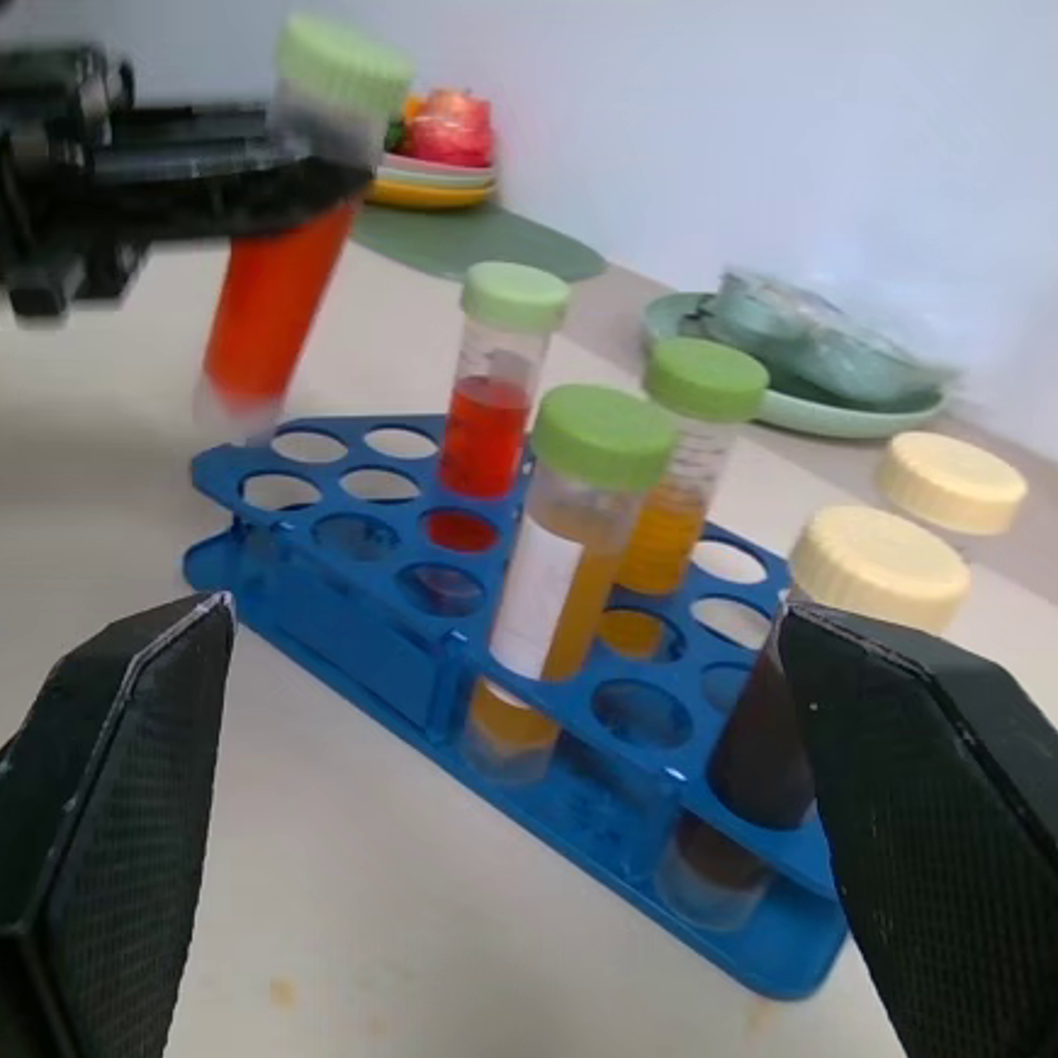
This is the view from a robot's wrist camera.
> Which direction, left or right, must x grow across the image so that the cream cap at (867, 560) gets a smaller x than the green cap at (601, 436)?
left
> After rotating the picture a whole turn, is the cream cap at (867, 560) on the right or left of the green cap at (601, 436)?
right
